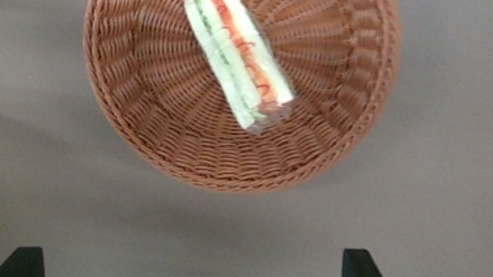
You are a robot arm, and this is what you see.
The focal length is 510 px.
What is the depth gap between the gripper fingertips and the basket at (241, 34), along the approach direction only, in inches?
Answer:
11.5 inches
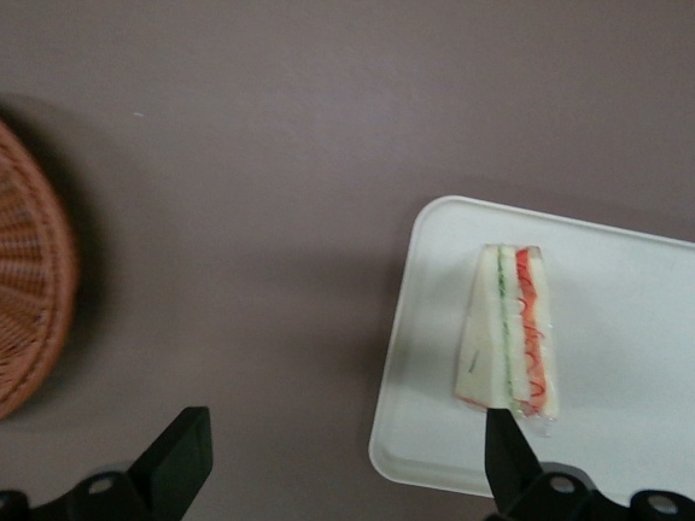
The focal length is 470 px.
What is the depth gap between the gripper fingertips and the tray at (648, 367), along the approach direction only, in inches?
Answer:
9.6 inches
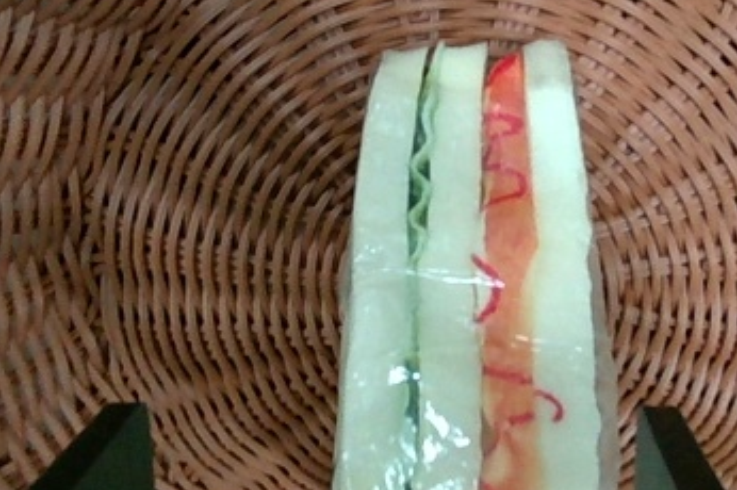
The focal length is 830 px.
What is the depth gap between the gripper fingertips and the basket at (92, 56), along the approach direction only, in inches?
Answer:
2.5 inches
